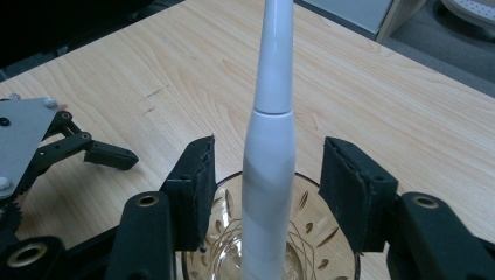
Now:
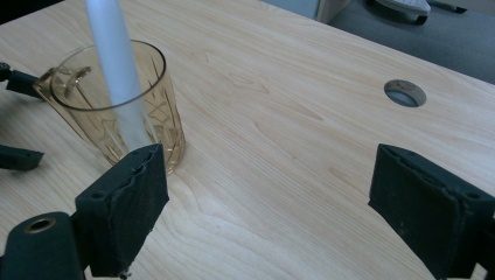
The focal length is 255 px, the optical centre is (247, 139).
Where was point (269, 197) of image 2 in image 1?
out of view
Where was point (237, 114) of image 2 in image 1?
hidden
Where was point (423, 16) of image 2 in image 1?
out of view
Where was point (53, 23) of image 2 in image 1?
[127, 52]
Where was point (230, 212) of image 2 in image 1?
out of view
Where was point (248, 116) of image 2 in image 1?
hidden
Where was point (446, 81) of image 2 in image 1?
out of view
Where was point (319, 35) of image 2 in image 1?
[454, 100]
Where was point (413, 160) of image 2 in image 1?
on the gripper
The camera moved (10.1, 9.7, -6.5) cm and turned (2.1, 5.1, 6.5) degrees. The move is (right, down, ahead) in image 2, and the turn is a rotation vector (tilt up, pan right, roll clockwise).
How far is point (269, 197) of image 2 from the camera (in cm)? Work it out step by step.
Match in image 1: out of view, so can't triangulate
Depth ≈ 22.8 cm
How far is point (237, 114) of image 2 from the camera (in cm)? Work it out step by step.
Match in image 1: hidden, so can't triangulate
Depth ≈ 28.6 cm
